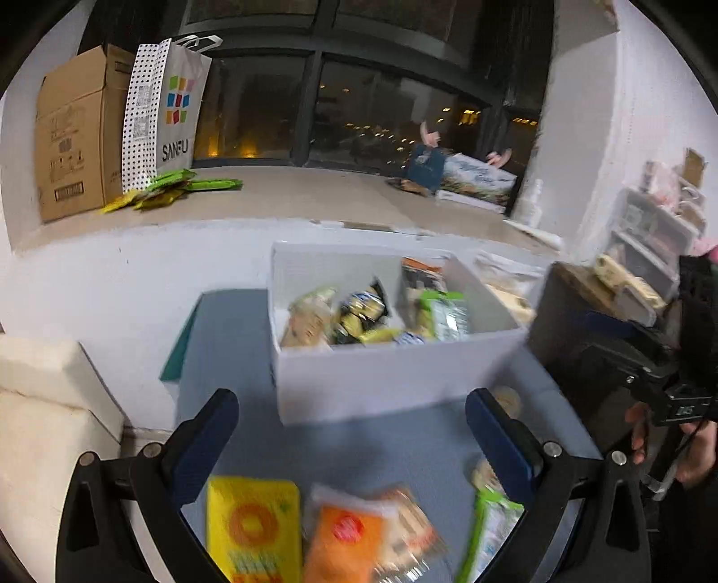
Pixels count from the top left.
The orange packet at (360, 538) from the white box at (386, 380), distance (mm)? That's roughly 152 mm.
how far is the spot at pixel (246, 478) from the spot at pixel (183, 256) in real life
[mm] Estimated: 350 mm.
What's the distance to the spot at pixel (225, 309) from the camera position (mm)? The spot at pixel (225, 309) sits about 408 mm away.
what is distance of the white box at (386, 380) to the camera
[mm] About 260 mm.
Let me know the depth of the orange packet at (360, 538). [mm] Maybe 171 mm.
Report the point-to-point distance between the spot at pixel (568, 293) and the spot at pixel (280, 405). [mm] Straight line: 940 mm.
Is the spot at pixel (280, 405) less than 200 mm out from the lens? No.
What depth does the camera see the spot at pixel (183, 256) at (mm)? It's about 384 mm away.
